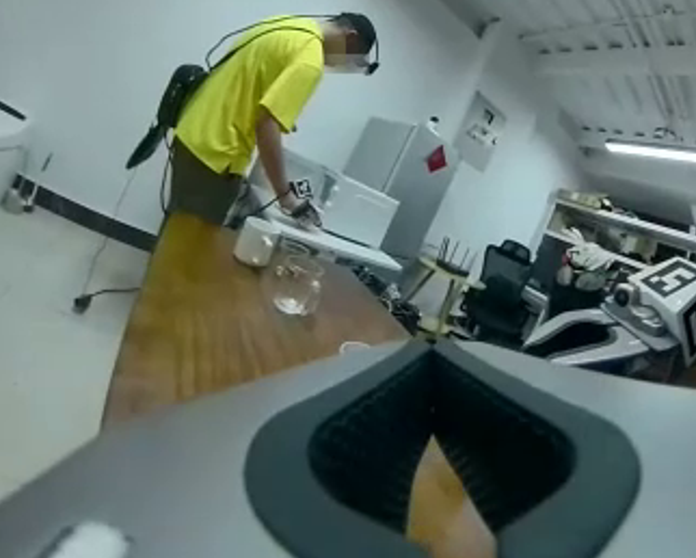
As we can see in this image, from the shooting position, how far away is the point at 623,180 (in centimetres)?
294.7

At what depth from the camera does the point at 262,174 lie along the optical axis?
1.639m

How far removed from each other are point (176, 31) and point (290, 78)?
135.4cm

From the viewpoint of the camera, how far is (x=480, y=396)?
3.52 inches

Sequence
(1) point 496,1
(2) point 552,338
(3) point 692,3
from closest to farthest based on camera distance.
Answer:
(2) point 552,338
(3) point 692,3
(1) point 496,1

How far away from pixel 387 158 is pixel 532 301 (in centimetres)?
196.6

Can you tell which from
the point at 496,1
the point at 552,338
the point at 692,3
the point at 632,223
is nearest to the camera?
the point at 552,338

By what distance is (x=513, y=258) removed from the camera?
2.781 meters

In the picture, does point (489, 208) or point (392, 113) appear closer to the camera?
point (392, 113)

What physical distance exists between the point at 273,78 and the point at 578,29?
247.4 cm

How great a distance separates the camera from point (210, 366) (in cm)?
45.5

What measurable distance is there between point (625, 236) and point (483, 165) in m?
1.977

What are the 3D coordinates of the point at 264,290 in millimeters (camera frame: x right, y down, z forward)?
(-181, 29, 743)

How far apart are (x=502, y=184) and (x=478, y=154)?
1.632 feet

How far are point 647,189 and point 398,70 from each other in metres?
3.385

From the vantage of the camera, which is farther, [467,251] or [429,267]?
[467,251]

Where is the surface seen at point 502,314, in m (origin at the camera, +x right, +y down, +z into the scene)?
(1.370, 0.380, 2.819)

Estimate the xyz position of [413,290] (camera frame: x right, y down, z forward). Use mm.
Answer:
(504, 103, 2559)

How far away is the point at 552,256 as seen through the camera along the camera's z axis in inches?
127.13

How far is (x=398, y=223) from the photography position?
6.740ft

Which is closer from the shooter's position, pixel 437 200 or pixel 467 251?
pixel 437 200

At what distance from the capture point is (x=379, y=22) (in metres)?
1.888

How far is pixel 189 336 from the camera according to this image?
1.603 feet
